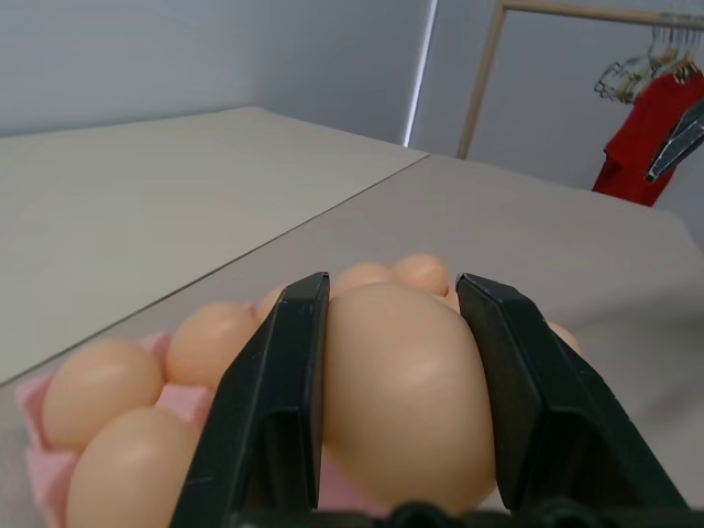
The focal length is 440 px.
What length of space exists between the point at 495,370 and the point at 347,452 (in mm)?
30

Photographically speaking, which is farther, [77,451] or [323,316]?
[77,451]

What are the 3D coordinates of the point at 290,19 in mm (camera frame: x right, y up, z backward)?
(-124, 512, -884)

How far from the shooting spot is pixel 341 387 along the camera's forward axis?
77 mm

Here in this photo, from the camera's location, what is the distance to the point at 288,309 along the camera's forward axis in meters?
0.075

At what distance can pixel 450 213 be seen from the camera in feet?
1.586

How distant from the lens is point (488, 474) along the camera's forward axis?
71mm

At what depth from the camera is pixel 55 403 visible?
0.471ft

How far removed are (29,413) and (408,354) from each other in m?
0.149

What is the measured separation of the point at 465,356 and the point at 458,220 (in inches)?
16.07

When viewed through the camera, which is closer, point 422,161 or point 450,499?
point 450,499

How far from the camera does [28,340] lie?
212 mm

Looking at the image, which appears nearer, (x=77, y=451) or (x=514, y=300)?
(x=514, y=300)

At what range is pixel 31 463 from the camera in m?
0.129

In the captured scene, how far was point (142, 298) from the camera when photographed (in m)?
0.257

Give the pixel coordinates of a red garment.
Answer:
[638,154]

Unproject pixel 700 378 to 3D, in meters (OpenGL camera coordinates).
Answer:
(0.223, -0.072, -0.272)

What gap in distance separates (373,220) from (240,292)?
188 mm
